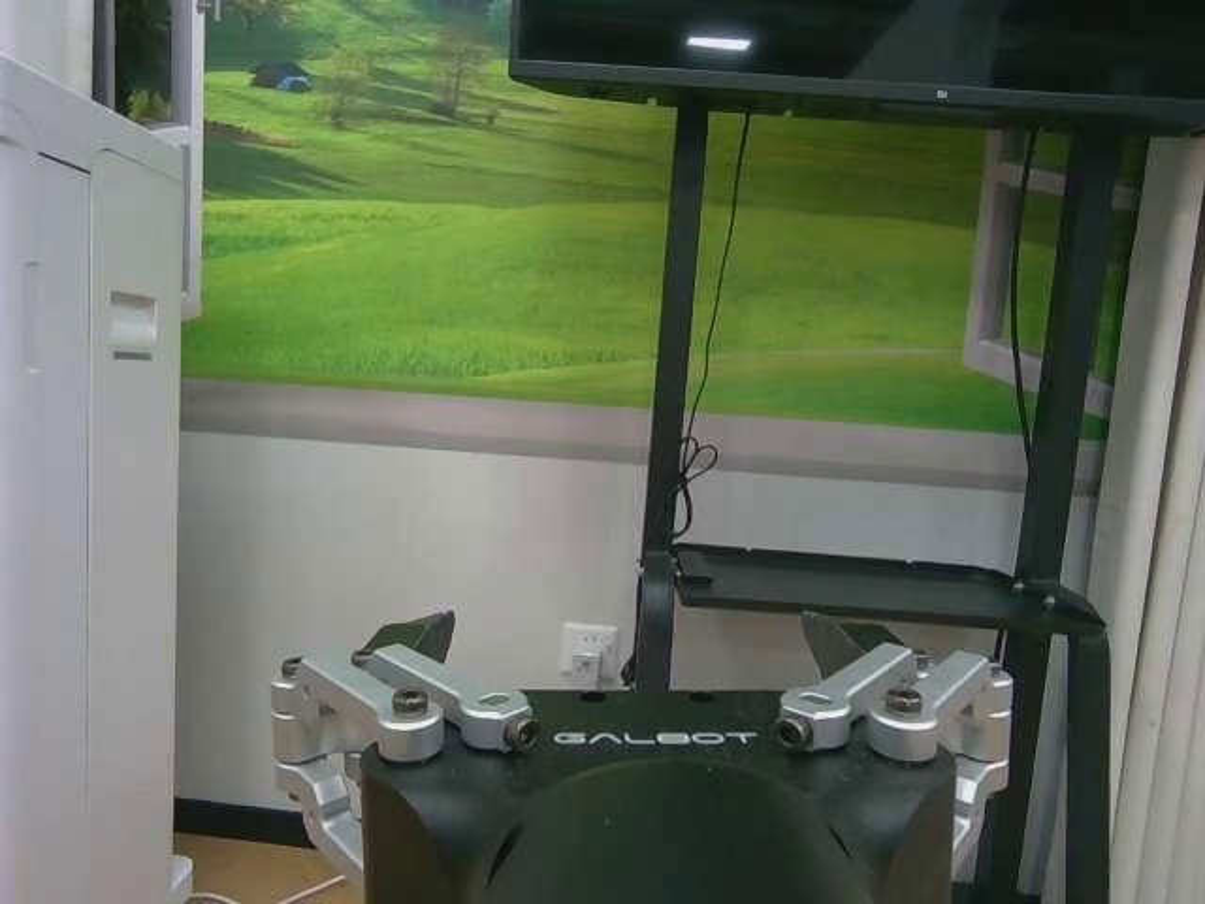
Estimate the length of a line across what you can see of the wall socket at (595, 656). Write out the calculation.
Real span ≈ 8.9 cm
Edges: (560, 656), (616, 656)
Apparent span = 616 - 560 = 56 px
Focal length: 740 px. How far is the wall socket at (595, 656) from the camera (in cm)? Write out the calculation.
Distance from the camera = focal length × real span / apparent span = 740 × 8.9 / 56 = 117.6 cm
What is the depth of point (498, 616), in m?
1.18
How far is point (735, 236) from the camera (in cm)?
108.9
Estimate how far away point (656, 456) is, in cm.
99.2
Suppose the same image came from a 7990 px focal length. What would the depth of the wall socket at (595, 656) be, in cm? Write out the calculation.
Distance from the camera = focal length × real span / apparent span = 7990 × 8.9 / 56 = 1269.8 cm
